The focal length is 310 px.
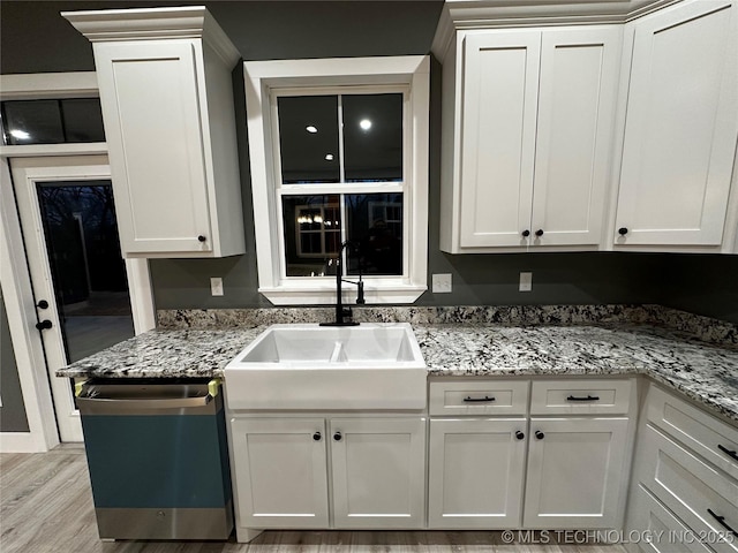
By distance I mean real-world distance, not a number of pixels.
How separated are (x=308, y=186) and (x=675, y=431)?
81.1 inches

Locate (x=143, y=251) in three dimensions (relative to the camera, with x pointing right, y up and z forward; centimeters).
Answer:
(-115, 13, 160)

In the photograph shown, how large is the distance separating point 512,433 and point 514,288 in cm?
87

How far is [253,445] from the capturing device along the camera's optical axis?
1392 mm

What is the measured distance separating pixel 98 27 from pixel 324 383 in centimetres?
186

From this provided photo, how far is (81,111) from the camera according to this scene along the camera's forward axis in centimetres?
190

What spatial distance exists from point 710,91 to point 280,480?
2440 millimetres

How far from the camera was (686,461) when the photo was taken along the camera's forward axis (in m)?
1.14

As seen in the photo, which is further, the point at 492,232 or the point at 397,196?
the point at 397,196

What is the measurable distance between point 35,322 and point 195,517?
1.77m

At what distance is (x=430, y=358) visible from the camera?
1.40m

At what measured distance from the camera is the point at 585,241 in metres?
1.55

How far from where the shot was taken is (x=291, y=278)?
2.05 meters

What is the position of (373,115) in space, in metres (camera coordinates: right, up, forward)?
(0.02, 0.98, 1.90)

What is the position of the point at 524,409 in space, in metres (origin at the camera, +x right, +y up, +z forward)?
(0.67, -0.57, 1.35)

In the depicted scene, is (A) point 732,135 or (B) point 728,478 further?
(A) point 732,135

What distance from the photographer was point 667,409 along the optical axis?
122 cm

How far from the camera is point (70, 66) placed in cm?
180

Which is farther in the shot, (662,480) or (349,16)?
(349,16)

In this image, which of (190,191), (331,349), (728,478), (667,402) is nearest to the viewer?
(728,478)

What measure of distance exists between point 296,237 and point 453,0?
1.42 m

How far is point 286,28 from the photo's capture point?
1737mm

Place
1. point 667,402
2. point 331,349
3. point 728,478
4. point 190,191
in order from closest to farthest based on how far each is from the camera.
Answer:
point 728,478
point 667,402
point 190,191
point 331,349
